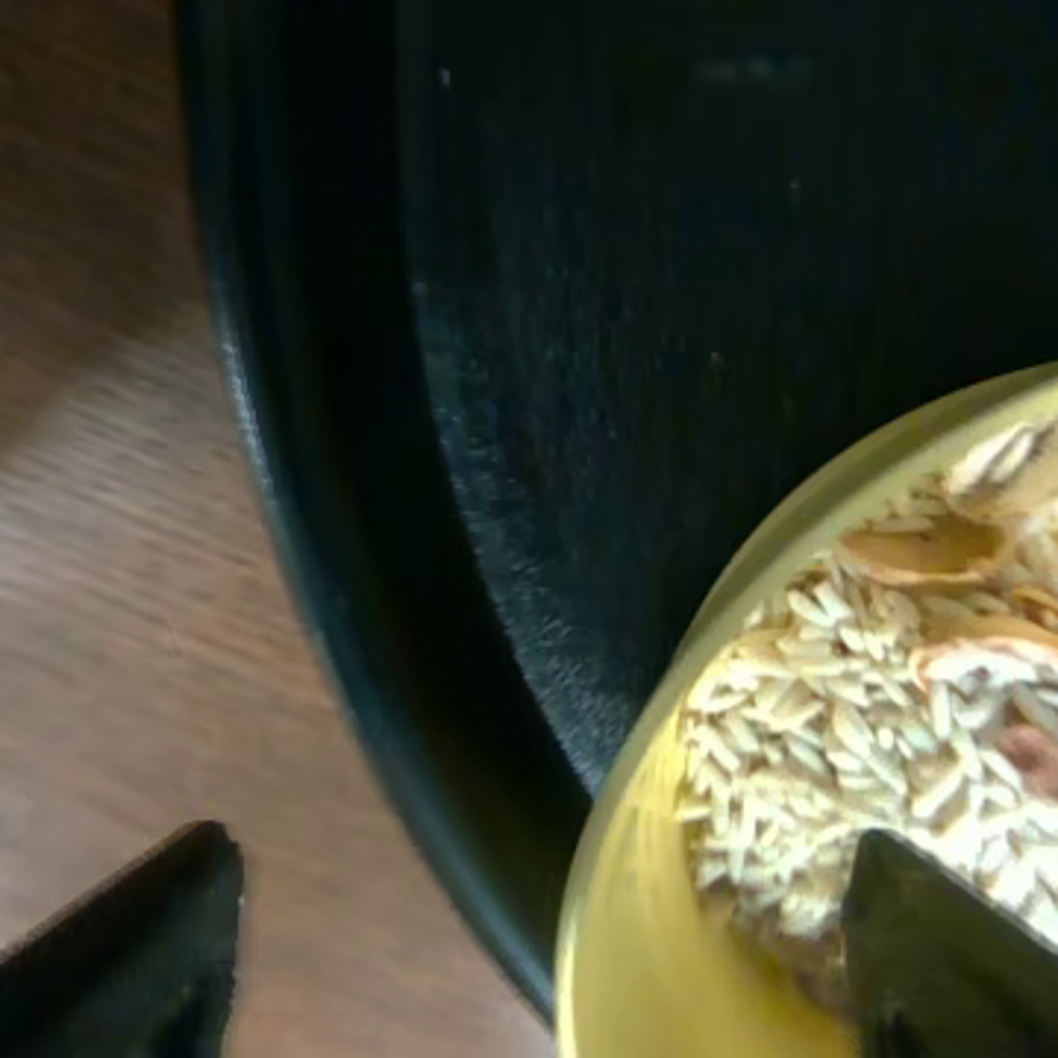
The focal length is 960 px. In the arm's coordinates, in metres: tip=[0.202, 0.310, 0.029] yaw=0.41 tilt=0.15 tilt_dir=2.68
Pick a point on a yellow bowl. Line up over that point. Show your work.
Yellow bowl: pixel (671, 994)
Where the gripper would land: (558, 722)
Offset right in the image ≈ 0.015 m
Offset up in the image ≈ -0.016 m
Image right, in the arm's axes = (cos(yaw), sin(yaw)) = (cos(0.41), sin(0.41)) = (0.917, 0.399)
Image up, in the arm's axes = (-sin(yaw), cos(yaw)) = (-0.399, 0.917)
Move = offset right * image right + offset up * image up = 0.015 * (0.917, 0.399) + (-0.016) * (-0.399, 0.917) = (0.020, -0.009) m
New position = tip + move = (0.202, 0.310) + (0.020, -0.009) = (0.222, 0.301) m
Length of the move = sqrt(0.020^2 + (-0.009)^2) = 0.022 m
Lined up already (within 0.02 m)? 0.022 >= 0.02, so no
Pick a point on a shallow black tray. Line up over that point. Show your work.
Shallow black tray: pixel (624, 236)
Where the gripper would land: (558, 722)
Offset right in the image ≈ 0.007 m
Offset up in the image ≈ 0.060 m
Image right, in the arm's axes = (cos(yaw), sin(yaw)) = (cos(0.41), sin(0.41)) = (0.917, 0.399)
Image up, in the arm's axes = (-sin(yaw), cos(yaw)) = (-0.399, 0.917)
Move = offset right * image right + offset up * image up = 0.007 * (0.917, 0.399) + 0.060 * (-0.399, 0.917) = (-0.018, 0.058) m
New position = tip + move = (0.202, 0.310) + (-0.018, 0.058) = (0.184, 0.368) m
Length of the move = sqrt((-0.018)^2 + 0.058^2) = 0.061 m
Lined up already (within 0.02 m)? 0.061 >= 0.02, so no
